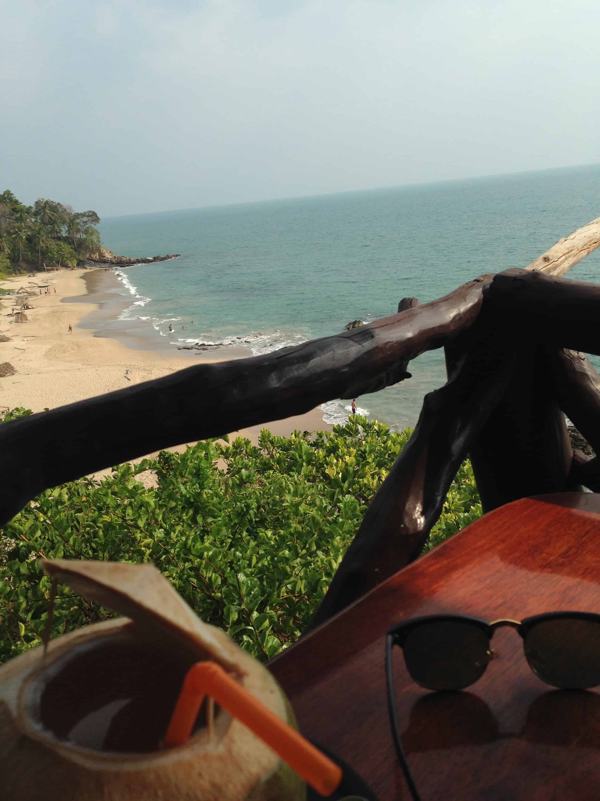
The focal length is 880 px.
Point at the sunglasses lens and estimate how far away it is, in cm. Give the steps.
Pixel: (446, 654)
Endpoints: (404, 656), (489, 652)
Size in pixels = √((489 − 404)² + (656 − 652)²) = 85 px
Physical size ≈ 4.9 cm
Depth = focal length × physical size ÷ size in pixels = 880 × 4.9 ÷ 85 = 50.7 cm
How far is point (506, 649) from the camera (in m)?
0.53
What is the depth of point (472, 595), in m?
0.58
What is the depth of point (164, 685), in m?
0.37
